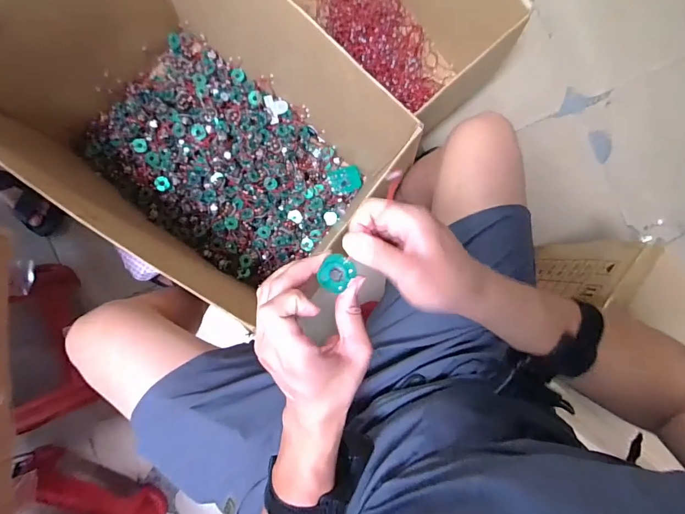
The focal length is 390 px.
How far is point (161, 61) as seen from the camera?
1004 mm

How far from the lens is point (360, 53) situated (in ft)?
3.475

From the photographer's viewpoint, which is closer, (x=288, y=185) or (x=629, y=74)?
(x=288, y=185)

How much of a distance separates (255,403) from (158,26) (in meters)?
0.928

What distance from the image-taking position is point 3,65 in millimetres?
666

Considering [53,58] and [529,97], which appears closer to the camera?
[53,58]

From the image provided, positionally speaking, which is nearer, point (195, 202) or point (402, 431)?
point (402, 431)

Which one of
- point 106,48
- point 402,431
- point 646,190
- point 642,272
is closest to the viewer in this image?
point 402,431

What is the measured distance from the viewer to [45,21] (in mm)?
690

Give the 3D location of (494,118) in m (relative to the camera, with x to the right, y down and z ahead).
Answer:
(0.224, -0.204, 0.577)

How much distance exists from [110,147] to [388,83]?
739 millimetres

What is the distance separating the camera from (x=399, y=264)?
306 millimetres

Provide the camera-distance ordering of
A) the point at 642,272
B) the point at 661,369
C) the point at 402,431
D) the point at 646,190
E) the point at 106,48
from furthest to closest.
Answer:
the point at 646,190 > the point at 106,48 > the point at 642,272 > the point at 402,431 > the point at 661,369

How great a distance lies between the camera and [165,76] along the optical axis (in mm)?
1000

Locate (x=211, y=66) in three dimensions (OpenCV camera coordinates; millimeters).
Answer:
(-337, -490, 1005)

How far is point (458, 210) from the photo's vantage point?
1.797ft

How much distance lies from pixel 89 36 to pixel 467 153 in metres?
0.802

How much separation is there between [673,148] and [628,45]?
0.363 m

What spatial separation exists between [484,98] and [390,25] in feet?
1.283

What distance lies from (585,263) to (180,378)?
0.860m

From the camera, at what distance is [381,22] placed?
1077 mm

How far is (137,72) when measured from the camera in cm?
97.7

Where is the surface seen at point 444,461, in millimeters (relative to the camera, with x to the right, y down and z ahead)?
(91, 182, 348)
